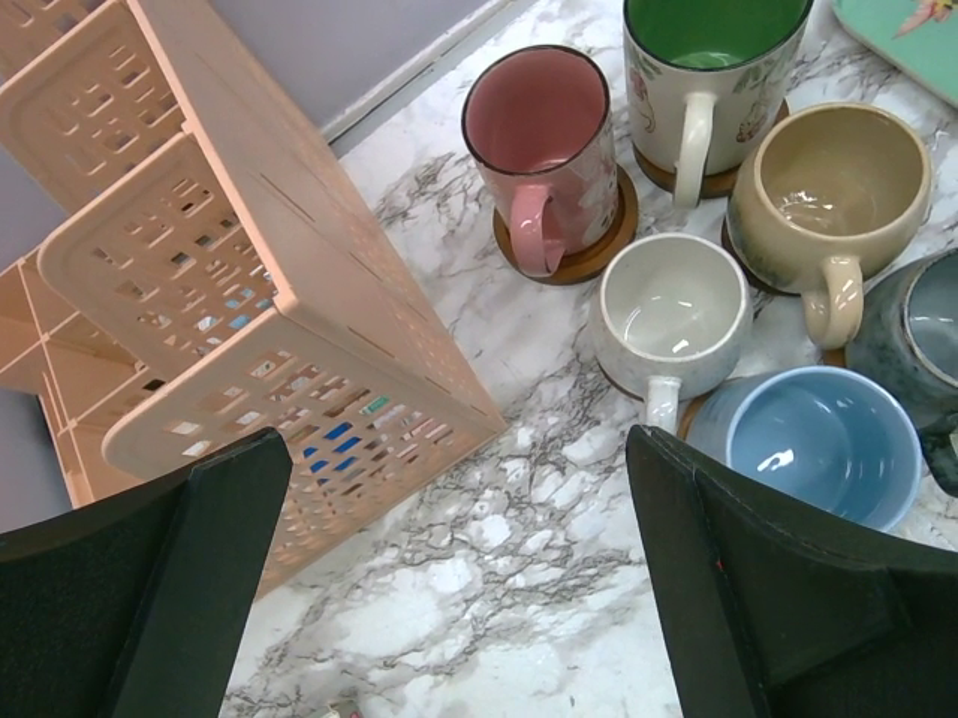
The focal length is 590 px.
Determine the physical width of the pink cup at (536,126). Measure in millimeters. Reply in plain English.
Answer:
To grasp the pink cup at (536,126), the gripper must open about 78 millimeters.
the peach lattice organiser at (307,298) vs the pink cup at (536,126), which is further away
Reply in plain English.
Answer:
In this photo, of the peach lattice organiser at (307,298) and the pink cup at (536,126), the more distant one is the pink cup.
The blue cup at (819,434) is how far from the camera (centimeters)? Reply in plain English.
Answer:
From the lens, the blue cup at (819,434) is about 36 centimeters away.
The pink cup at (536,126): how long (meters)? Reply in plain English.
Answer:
The physical length of the pink cup at (536,126) comes to roughly 0.13 meters.
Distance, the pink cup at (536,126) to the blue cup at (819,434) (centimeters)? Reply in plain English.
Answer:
The pink cup at (536,126) and the blue cup at (819,434) sit about 26 centimeters from each other.
